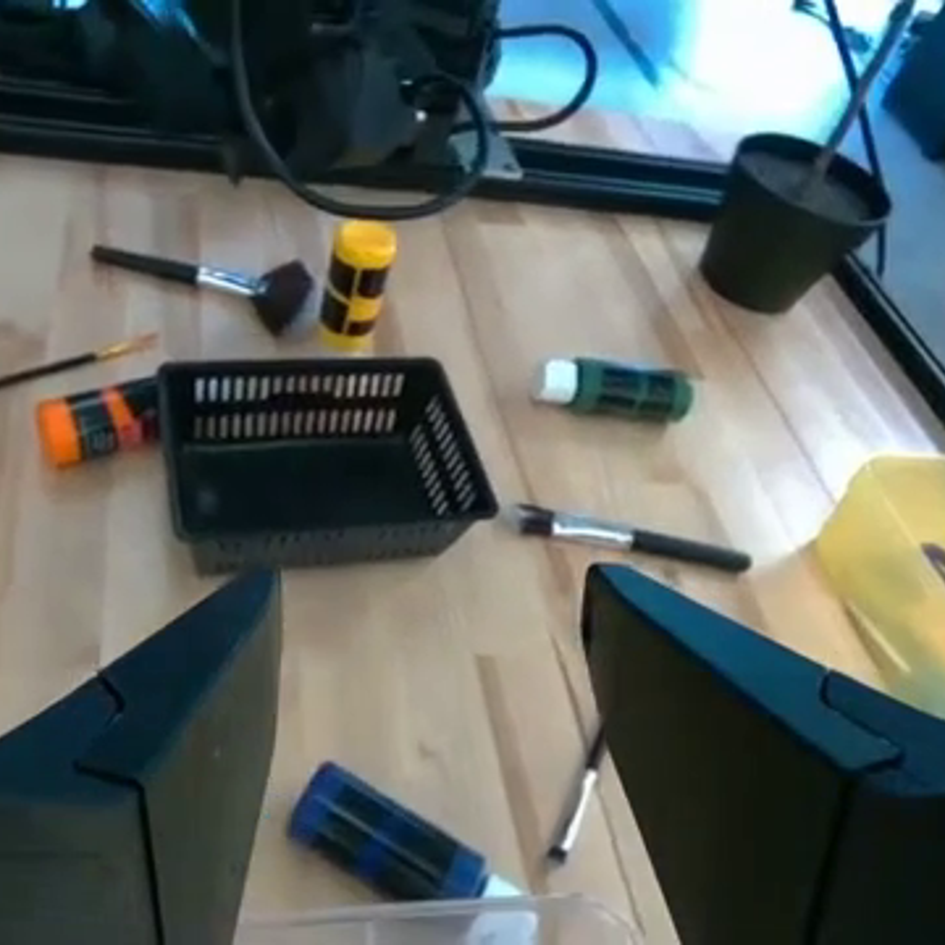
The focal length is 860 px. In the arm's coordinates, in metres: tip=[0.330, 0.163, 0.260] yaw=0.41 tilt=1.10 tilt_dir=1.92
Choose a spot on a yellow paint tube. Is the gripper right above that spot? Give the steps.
Yellow paint tube: pixel (355, 279)
Spot straight below the gripper: below the picture
Offset right in the picture ≈ 0.003 m
Offset up in the picture ≈ 0.331 m
Picture right, in the arm's axes = (cos(yaw), sin(yaw)) = (cos(0.41), sin(0.41)) = (0.917, 0.399)
Picture up, in the arm's axes = (-sin(yaw), cos(yaw)) = (-0.399, 0.917)
Move = offset right × picture right + offset up × picture up = 0.003 × (0.917, 0.399) + 0.331 × (-0.399, 0.917) = (-0.129, 0.305) m
New position = tip + move = (0.330, 0.163) + (-0.129, 0.305) = (0.201, 0.468) m
Distance to move = √((-0.129)² + 0.305²) = 0.331 m
Lined up (within 0.02 m)? 0.331 ≥ 0.02, so no
